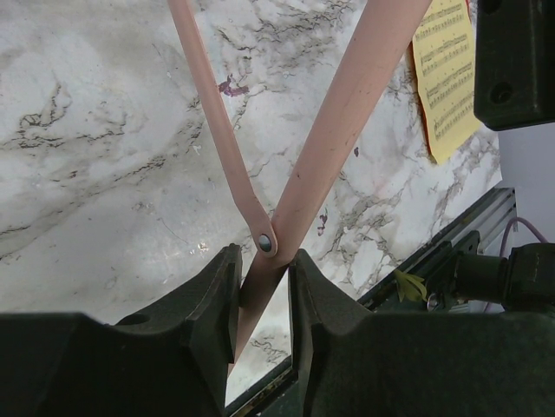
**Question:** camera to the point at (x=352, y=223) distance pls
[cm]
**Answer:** Its depth is about 32.7 cm.

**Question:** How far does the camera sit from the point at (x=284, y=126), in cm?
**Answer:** I'd estimate 26.5 cm.

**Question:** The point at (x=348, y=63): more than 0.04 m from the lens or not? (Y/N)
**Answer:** Y.

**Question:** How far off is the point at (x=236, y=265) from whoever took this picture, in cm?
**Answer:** Roughly 12.8 cm from the viewpoint.

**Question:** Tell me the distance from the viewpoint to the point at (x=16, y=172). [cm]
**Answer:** The camera is 15.3 cm from the point at (x=16, y=172).

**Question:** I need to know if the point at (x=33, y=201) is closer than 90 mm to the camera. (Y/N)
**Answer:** N.

